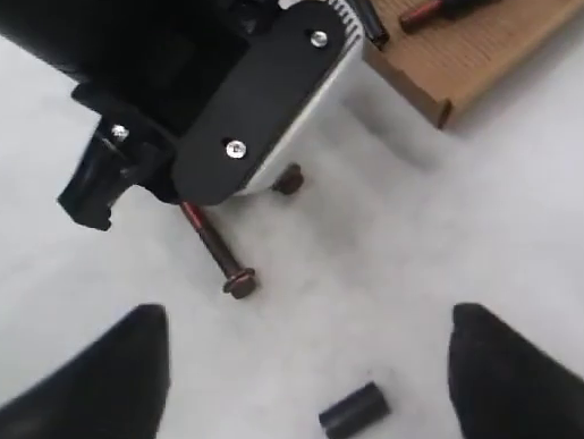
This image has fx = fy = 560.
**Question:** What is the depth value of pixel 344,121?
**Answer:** Roughly 0.333 metres.

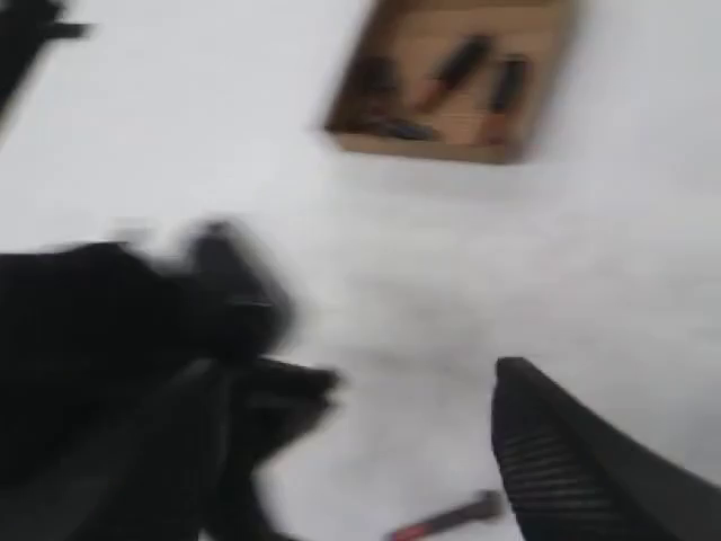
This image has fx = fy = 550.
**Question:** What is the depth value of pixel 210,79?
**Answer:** Roughly 0.556 metres.

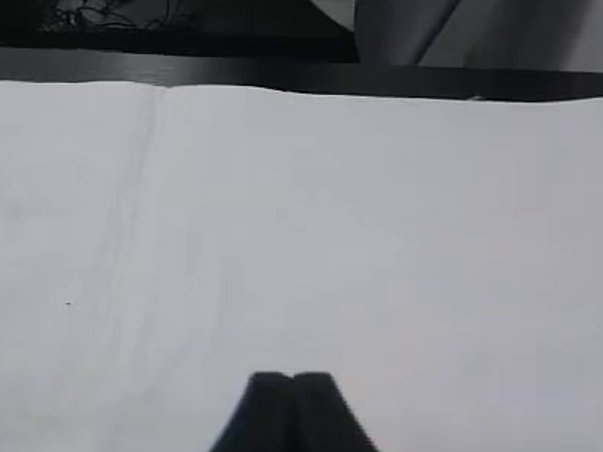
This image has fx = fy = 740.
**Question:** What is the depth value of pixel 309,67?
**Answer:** Roughly 0.589 metres.

